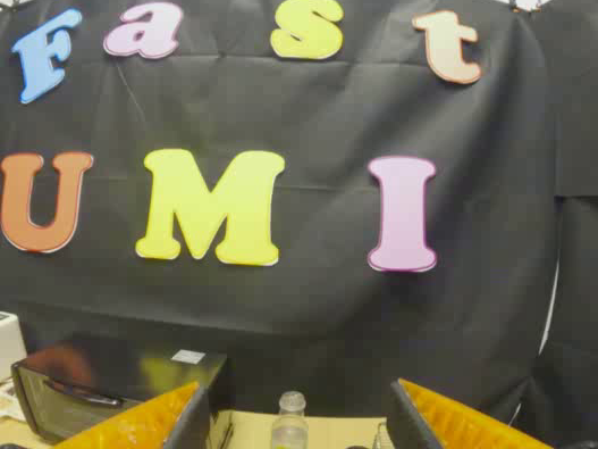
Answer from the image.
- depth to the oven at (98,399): 40 cm
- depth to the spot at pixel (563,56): 73 cm
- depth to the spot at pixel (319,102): 87 cm
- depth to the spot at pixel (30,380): 41 cm
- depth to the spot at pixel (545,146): 81 cm
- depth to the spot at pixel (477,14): 86 cm
